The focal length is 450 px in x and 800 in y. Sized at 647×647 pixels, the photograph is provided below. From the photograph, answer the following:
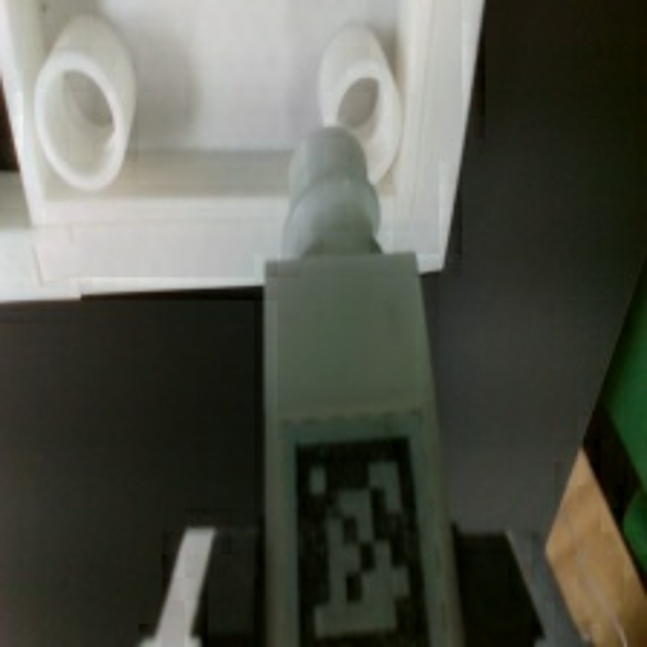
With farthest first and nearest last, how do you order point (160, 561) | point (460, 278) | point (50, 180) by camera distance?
point (160, 561)
point (460, 278)
point (50, 180)

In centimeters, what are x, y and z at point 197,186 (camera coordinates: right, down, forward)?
(-5.8, -3.3, 20.2)

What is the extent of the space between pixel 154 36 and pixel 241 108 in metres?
0.040

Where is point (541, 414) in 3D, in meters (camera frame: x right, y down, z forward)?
(0.149, 0.038, 0.321)

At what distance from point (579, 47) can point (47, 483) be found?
1.078ft

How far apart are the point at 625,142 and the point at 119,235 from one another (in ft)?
0.856

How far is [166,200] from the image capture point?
19.6cm

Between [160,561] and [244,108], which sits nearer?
[244,108]

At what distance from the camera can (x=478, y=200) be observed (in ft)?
0.822

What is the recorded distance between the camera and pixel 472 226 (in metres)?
0.256

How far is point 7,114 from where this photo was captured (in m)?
0.200

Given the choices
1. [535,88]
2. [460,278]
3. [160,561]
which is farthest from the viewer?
[160,561]

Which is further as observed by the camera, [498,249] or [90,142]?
[498,249]

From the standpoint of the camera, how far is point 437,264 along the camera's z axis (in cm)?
22.7

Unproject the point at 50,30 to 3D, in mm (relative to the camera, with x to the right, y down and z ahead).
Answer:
(-115, -67, 189)

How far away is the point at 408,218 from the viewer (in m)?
0.215

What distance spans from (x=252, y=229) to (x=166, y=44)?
0.189 feet

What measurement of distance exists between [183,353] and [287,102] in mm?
103

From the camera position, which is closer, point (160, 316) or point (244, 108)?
point (244, 108)

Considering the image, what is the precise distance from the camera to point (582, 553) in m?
1.532

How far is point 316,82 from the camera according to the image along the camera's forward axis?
0.214m

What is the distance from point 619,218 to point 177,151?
0.813ft

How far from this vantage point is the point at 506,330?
0.941ft
